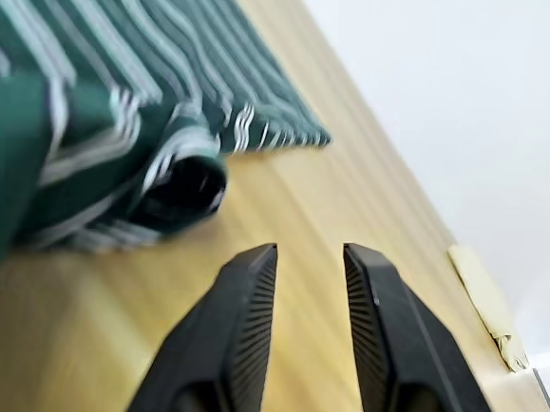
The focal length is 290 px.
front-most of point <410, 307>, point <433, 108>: point <410, 307>
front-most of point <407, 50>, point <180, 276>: point <180, 276>
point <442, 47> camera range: 0.525m
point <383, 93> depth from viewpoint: 0.589m
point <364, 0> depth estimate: 0.549m
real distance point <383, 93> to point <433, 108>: 0.099m
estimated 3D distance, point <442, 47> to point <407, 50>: 0.058m
